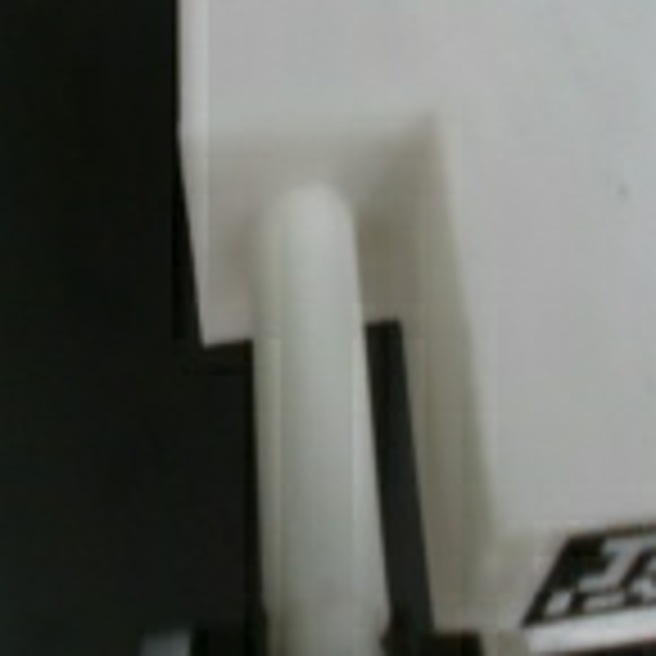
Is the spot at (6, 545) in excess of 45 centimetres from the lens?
No.
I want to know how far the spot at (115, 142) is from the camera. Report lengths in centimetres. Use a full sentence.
The distance from the camera to the spot at (115, 142) is 20 centimetres.
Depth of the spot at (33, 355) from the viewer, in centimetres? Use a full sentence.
The range from the camera to the spot at (33, 355) is 19 centimetres.
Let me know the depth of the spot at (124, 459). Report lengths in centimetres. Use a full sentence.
Along the camera's viewing axis, the spot at (124, 459) is 20 centimetres out.
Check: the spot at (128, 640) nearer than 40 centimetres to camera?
Yes.
